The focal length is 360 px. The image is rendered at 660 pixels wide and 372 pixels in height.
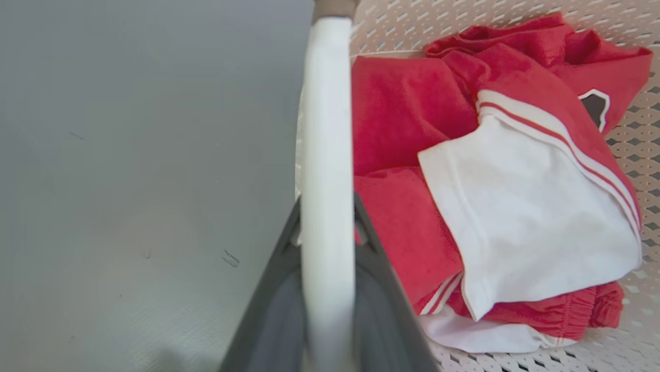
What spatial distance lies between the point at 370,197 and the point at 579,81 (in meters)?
0.140

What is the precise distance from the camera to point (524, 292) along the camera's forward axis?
0.644 ft

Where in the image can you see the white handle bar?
(328, 112)

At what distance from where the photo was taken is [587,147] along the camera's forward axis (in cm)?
18.3

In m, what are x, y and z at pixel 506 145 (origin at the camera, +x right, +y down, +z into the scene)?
(0.082, -0.019, 0.166)

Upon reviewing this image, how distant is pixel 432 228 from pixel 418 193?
0.018 metres

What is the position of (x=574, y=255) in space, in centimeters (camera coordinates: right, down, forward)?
(13.2, 3.8, 19.3)

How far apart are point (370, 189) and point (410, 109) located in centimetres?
4.4

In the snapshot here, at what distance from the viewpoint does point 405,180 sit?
0.171m

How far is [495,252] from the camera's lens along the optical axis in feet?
0.597

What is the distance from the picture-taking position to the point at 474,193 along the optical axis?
6.74 inches

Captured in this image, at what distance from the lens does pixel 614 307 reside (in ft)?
0.701

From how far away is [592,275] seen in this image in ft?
0.651

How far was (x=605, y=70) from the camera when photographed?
0.663 ft

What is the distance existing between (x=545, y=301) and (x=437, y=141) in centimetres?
11.8
